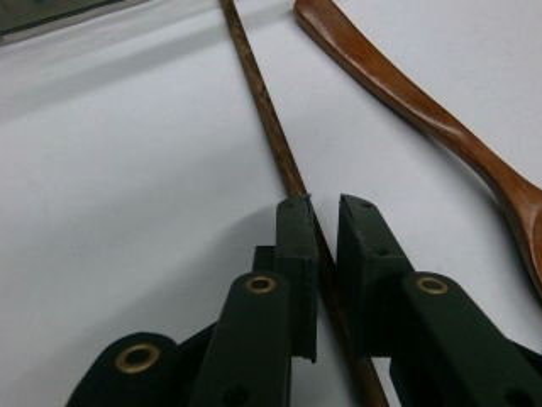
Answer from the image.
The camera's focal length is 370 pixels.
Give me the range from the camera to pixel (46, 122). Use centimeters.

12.4 centimeters.

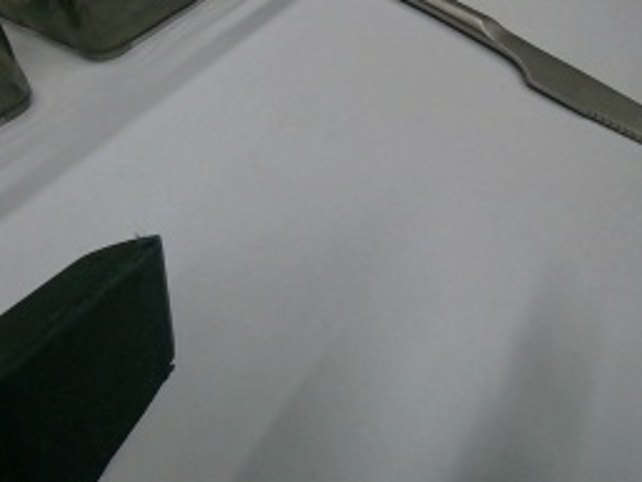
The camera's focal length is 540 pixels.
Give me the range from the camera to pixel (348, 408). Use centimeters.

13.1 centimeters.

